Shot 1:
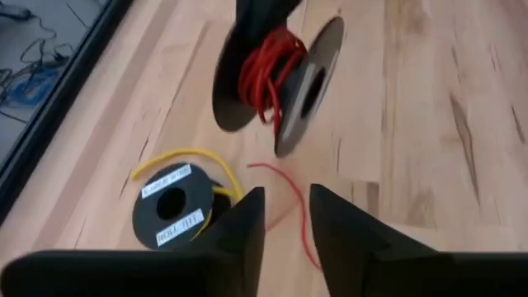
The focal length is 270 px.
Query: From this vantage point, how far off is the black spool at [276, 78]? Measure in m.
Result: 0.113
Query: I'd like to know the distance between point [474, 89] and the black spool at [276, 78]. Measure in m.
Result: 0.220
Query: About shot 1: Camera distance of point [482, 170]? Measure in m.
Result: 0.205
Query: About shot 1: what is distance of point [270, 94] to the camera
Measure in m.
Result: 0.113
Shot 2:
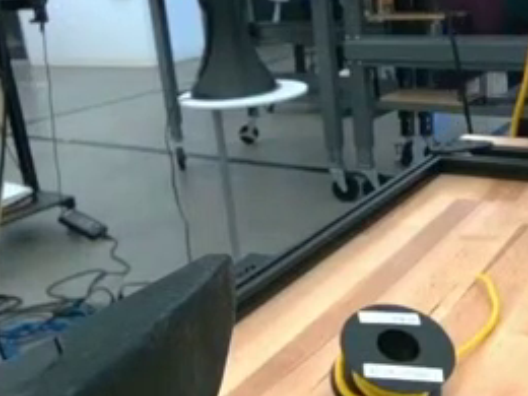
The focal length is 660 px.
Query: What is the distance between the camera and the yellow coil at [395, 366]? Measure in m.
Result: 0.364
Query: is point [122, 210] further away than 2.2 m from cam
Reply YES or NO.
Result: YES.
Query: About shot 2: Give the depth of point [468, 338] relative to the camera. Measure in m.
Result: 0.447
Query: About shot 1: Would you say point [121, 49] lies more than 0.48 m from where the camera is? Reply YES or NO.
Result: NO.
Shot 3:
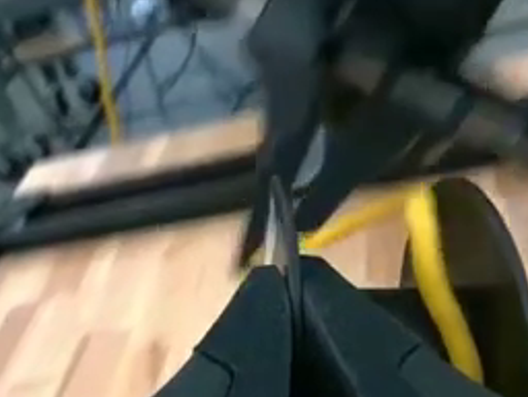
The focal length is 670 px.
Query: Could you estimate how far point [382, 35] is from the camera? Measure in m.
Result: 0.204
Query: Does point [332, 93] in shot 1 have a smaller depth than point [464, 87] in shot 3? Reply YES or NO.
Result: NO.
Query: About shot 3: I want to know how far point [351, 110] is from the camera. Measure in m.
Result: 0.213
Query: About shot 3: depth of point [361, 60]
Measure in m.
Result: 0.206
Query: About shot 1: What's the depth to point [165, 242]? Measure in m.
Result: 0.182
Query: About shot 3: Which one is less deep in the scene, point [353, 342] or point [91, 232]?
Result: point [353, 342]
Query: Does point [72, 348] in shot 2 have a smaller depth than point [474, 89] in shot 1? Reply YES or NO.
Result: YES.
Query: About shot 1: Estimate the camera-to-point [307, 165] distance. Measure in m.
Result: 0.235
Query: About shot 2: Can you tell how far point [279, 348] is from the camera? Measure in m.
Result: 0.471
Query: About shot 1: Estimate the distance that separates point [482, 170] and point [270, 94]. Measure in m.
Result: 0.194
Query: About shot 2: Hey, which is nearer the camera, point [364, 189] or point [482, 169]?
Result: point [482, 169]
